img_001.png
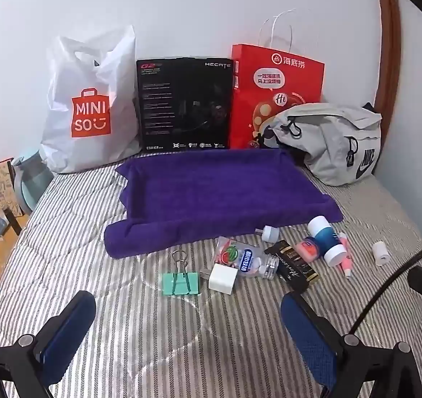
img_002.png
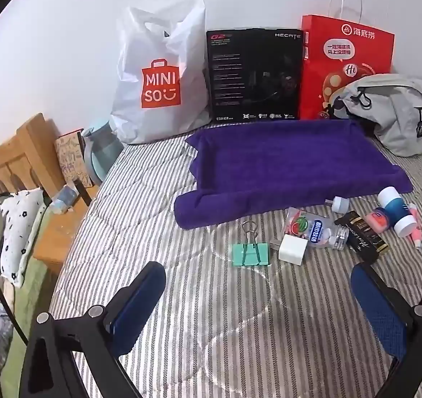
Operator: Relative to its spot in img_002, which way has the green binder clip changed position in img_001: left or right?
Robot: left
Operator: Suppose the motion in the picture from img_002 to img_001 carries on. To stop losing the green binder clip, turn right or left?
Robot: left
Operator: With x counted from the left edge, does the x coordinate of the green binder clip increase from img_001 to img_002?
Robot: yes
